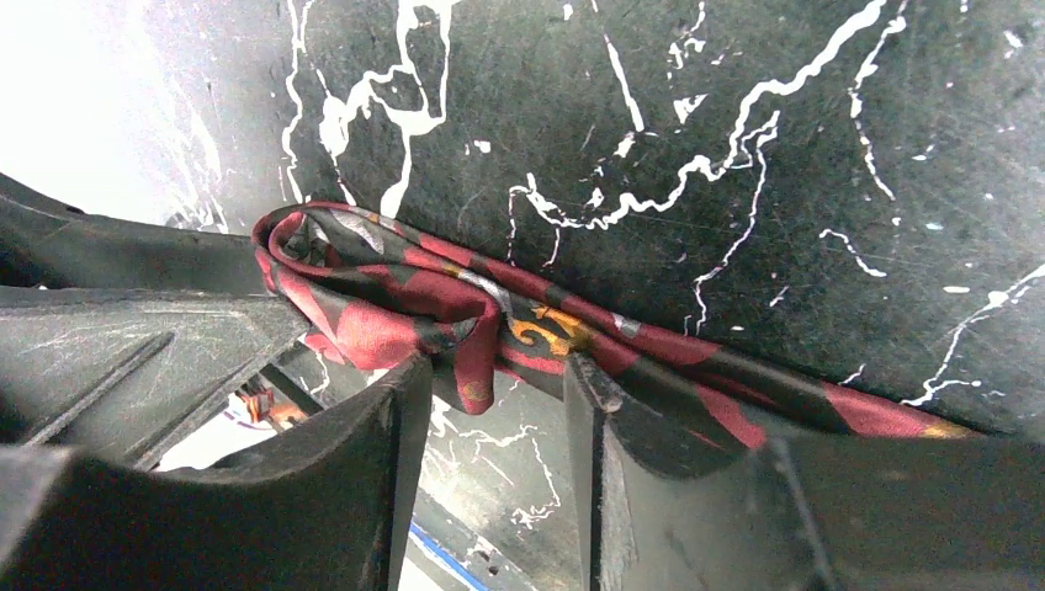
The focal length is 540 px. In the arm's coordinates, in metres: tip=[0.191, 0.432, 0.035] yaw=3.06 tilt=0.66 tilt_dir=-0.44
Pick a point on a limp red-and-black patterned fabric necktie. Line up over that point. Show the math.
Limp red-and-black patterned fabric necktie: pixel (397, 292)
Spot straight below the gripper: (495, 364)
Gap right in the image ≈ -0.034 m
Gap up in the image ≈ 0.011 m
Image right, in the arm's axes = (cos(yaw), sin(yaw)) = (cos(3.06), sin(3.06)) = (-0.997, 0.082)
Image up, in the arm's axes = (-sin(yaw), cos(yaw)) = (-0.082, -0.997)
Move = gap right × image right + gap up × image up = -0.034 × (-0.997, 0.082) + 0.011 × (-0.082, -0.997) = (0.033, -0.014) m
Goal = tip + move = (0.191, 0.432) + (0.033, -0.014) = (0.224, 0.418) m
Distance to move = √(0.033² + (-0.014)²) = 0.036 m
Lined up before the move (within 0.02 m)? 0.036 ≥ 0.02, so no
